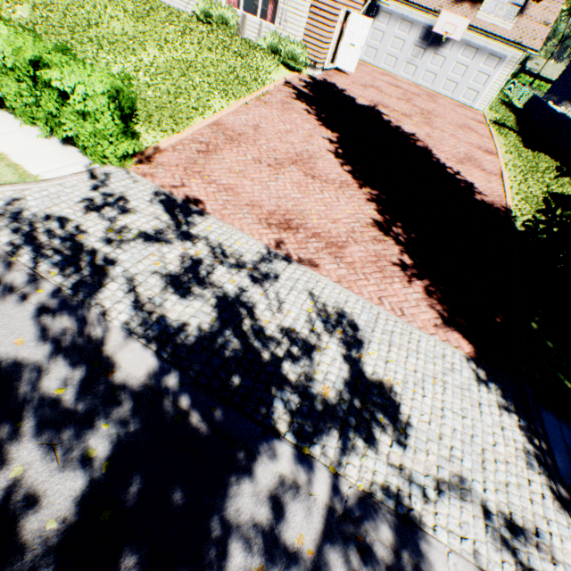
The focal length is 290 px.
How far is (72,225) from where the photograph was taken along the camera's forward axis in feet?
17.0

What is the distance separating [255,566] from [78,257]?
496 cm

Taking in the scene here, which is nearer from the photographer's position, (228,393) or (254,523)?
(254,523)

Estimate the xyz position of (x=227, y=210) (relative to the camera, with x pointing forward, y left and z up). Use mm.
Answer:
(6789, 1390, 1793)

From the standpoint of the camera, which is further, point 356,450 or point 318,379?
point 318,379

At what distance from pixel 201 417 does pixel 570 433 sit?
6.32m

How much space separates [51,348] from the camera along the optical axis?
3.76m

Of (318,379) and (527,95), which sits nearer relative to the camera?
(318,379)

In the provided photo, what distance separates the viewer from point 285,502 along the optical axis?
333 cm

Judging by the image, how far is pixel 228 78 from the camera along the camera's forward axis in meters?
11.2

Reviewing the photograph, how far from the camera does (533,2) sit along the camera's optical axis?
16.7 metres

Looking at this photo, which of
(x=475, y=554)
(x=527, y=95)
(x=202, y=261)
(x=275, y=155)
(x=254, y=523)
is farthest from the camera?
(x=527, y=95)

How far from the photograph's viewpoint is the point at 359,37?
14547 millimetres

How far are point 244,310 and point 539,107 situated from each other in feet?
109

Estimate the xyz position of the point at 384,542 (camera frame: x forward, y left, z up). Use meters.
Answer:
(3.32, -1.16, -2.99)

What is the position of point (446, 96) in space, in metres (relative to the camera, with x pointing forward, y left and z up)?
(20.16, -11.37, 13.32)

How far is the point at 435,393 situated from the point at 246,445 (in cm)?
330

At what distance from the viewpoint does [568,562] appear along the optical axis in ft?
12.1

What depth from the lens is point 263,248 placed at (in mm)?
6254

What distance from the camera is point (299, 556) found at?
305cm

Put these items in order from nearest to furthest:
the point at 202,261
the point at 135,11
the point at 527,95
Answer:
the point at 202,261 < the point at 135,11 < the point at 527,95

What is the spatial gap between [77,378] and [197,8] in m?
17.2

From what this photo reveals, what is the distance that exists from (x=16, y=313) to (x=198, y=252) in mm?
2781
